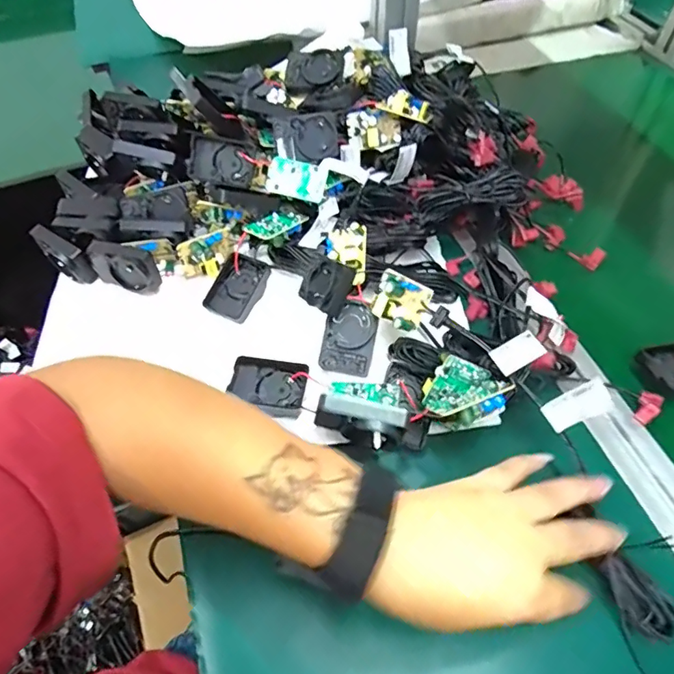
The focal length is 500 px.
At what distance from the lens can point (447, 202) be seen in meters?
0.435

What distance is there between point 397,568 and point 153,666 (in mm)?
371

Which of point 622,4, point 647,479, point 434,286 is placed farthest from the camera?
point 622,4

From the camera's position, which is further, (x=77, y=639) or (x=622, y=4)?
(x=77, y=639)

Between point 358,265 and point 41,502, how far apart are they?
0.919 ft

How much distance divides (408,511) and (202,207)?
342 mm

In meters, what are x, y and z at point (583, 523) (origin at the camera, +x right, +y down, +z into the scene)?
(0.137, 0.104, 0.278)

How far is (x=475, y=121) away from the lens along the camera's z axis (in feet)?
1.537

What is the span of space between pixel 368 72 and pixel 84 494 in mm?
474

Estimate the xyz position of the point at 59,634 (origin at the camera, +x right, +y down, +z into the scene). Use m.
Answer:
(-0.516, 0.553, 0.925)

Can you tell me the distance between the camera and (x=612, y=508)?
0.350m

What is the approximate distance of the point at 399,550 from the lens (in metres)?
0.231

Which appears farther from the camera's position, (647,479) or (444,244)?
(444,244)

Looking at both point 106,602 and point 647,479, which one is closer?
point 647,479

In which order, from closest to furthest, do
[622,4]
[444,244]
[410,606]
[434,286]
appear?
1. [410,606]
2. [434,286]
3. [444,244]
4. [622,4]

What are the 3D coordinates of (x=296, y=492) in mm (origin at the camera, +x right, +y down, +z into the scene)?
(-19, 74, 237)

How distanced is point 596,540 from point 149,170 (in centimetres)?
47.5

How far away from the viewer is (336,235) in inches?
17.06

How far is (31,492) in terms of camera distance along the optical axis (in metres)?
0.215

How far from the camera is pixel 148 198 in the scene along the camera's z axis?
1.508ft

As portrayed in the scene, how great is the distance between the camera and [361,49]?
0.508 m

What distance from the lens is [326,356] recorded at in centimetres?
39.3

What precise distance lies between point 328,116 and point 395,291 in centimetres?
19.7
